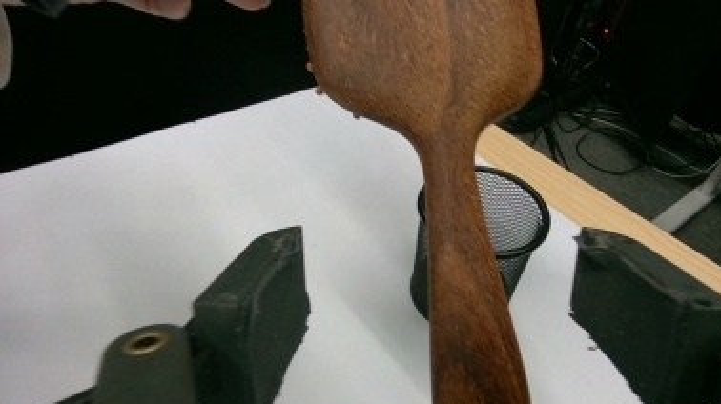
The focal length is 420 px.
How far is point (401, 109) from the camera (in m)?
0.129
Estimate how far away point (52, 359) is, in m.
0.283
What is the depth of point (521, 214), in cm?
30.3
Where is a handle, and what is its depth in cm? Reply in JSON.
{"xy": [481, 397], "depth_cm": 12.0}
